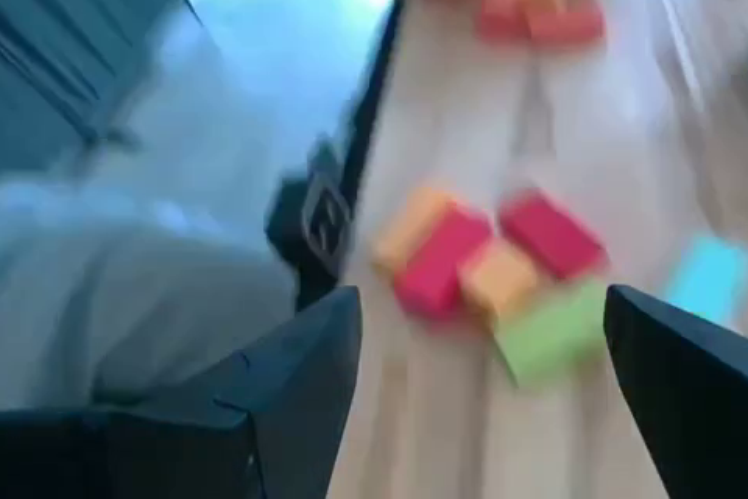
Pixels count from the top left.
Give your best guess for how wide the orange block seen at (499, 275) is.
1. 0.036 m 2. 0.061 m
1
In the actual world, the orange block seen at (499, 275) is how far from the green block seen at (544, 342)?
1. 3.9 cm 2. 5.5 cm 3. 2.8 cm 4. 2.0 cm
1
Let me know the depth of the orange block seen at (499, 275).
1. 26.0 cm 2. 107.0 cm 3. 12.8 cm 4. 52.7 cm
1
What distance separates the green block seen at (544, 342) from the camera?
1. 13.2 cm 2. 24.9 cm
2
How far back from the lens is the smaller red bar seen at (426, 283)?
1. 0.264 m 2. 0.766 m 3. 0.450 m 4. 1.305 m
1
